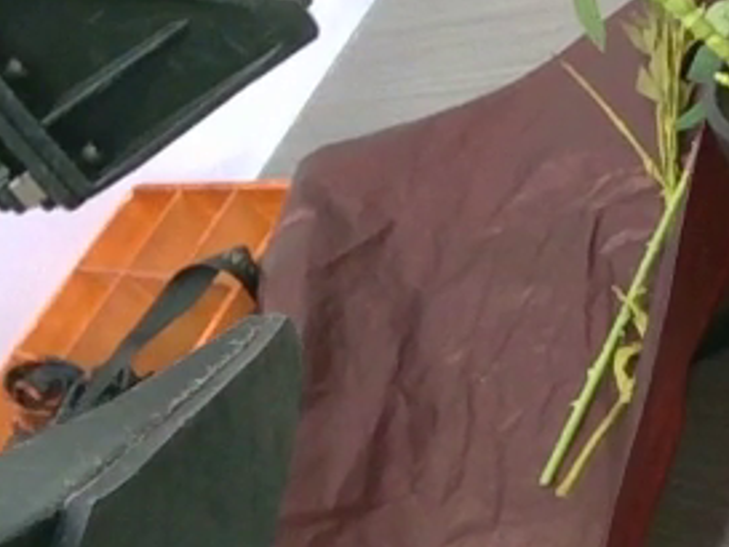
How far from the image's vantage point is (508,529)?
0.579m

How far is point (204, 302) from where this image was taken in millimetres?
813

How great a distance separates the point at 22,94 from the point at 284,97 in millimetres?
799

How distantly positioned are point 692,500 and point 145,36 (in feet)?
1.068

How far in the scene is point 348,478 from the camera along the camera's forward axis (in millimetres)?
631

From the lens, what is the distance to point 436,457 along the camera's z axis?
63.6cm

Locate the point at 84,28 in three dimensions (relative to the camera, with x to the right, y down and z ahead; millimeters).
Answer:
(-75, -68, 331)

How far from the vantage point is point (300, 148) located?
98.8cm

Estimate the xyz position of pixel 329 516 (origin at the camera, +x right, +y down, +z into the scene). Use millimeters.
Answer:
(-15, 125, 617)

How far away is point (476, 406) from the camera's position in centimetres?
64.1

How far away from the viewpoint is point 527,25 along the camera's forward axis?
0.867m

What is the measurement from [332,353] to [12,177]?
0.356 meters

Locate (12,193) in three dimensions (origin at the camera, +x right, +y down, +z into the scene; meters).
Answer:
(-0.094, -0.023, 0.336)

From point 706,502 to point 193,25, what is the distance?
0.318 meters

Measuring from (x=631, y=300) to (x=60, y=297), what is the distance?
55.6cm

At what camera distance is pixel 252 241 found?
90.4cm

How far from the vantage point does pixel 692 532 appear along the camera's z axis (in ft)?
1.659
